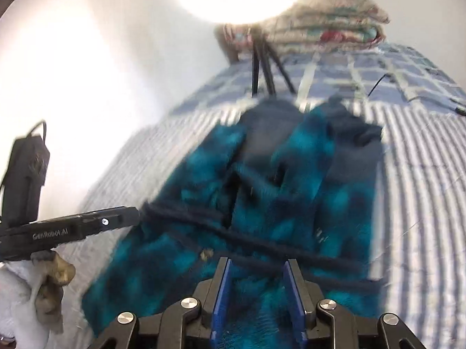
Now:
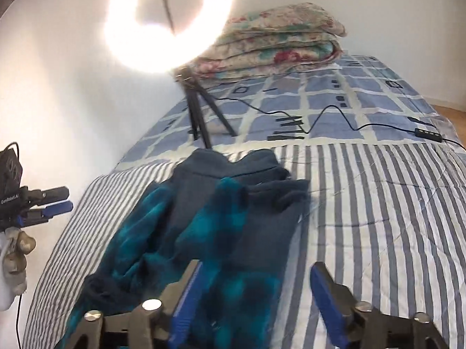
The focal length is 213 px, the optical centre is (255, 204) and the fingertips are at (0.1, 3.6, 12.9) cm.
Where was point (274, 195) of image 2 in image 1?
[355, 132]
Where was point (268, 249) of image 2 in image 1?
[360, 170]
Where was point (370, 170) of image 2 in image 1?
[426, 129]
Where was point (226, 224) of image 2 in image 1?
[320, 147]
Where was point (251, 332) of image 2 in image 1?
[362, 242]
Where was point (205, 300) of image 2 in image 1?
[311, 210]
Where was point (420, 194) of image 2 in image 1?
out of view
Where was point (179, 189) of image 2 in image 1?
[253, 126]
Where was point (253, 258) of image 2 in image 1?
[349, 176]
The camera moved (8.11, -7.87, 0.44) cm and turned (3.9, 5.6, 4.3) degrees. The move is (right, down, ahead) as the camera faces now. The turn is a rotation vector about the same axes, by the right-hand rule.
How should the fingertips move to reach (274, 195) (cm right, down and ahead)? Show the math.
In image 1: (355, 132)
Lens distortion: too large to triangulate
Estimated depth ≈ 27.3 cm
Right of the camera ≈ 2.4 cm
Down from the camera ≈ -1.3 cm
Offset = (right, down, depth) - fingertips = (2.4, -1.3, 27.3) - (0.1, 3.6, 12.9) = (2.3, -4.9, 14.4) cm
Between the fingers? no
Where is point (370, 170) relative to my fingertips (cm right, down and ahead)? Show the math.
In image 1: (426, 129)
Lens distortion: too large to triangulate
Estimated depth ≈ 29.4 cm
Right of the camera ≈ 17.9 cm
Down from the camera ≈ -5.3 cm
Offset = (right, down, depth) - fingertips = (17.9, -5.3, 29.4) - (0.1, 3.6, 12.9) = (17.8, -8.9, 16.5) cm
Between the fingers? no
